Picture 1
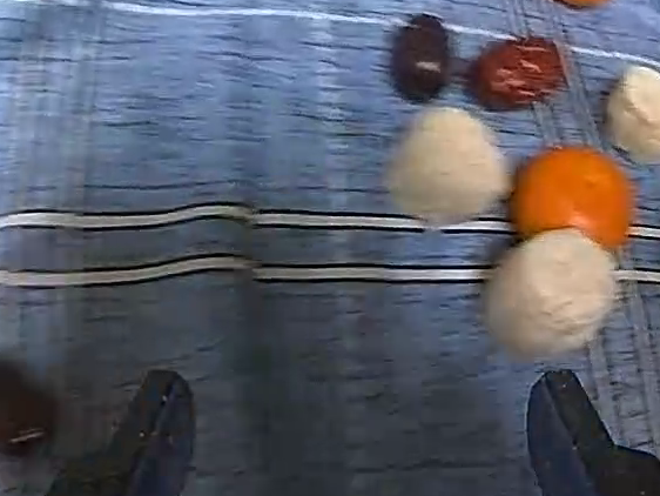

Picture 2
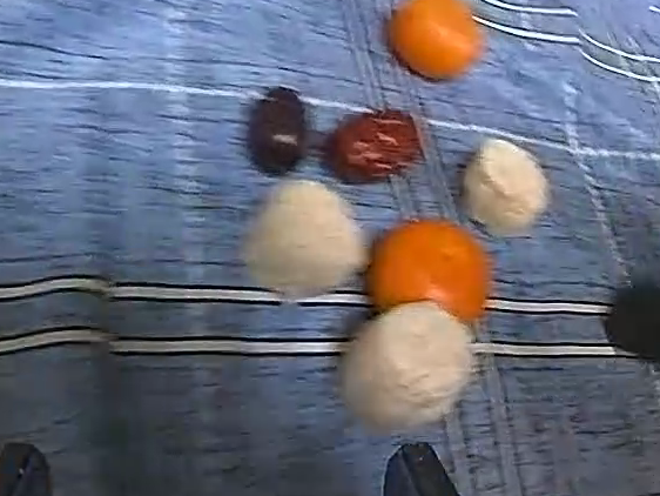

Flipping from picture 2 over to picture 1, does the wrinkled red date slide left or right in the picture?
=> right
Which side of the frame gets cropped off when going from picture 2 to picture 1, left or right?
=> right
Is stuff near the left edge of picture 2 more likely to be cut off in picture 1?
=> no
